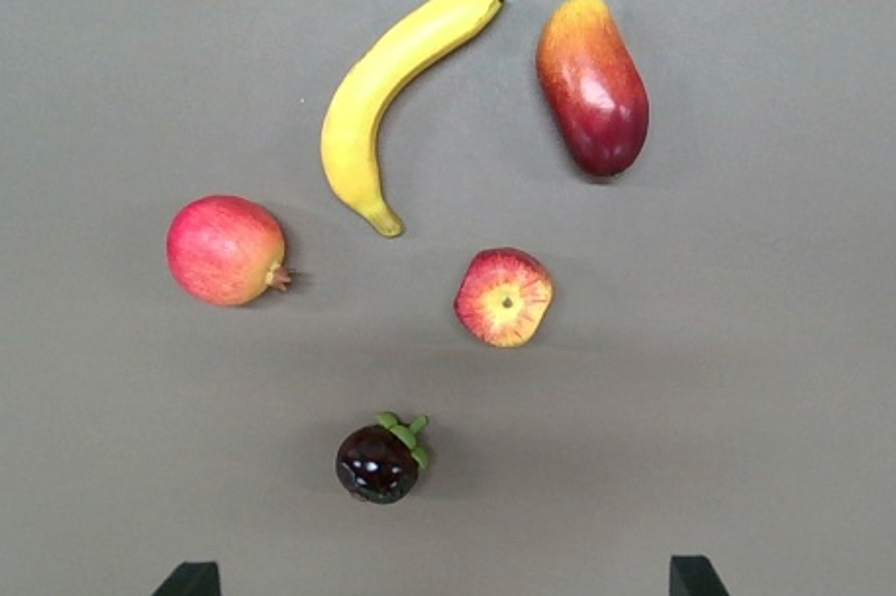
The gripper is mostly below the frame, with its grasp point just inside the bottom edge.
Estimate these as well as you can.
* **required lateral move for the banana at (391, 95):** left
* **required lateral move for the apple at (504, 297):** right
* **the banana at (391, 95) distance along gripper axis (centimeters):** 38
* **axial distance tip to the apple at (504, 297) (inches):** 14
